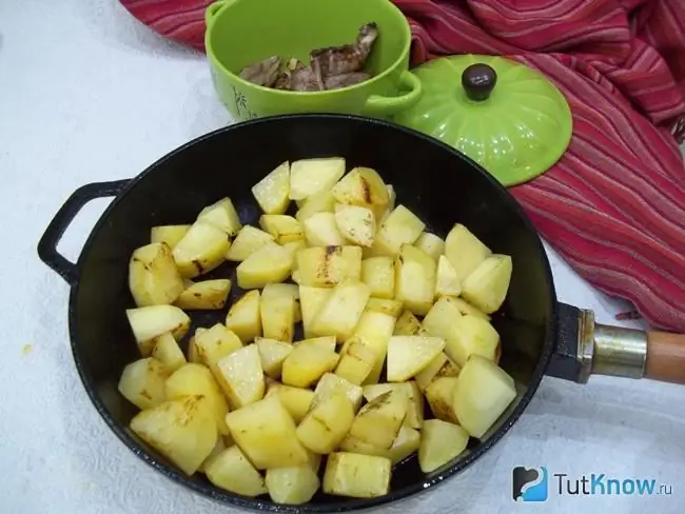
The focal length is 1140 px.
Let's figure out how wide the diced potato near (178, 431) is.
3 cm
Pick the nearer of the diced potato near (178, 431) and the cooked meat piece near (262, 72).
the diced potato
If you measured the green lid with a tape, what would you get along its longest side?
11 cm
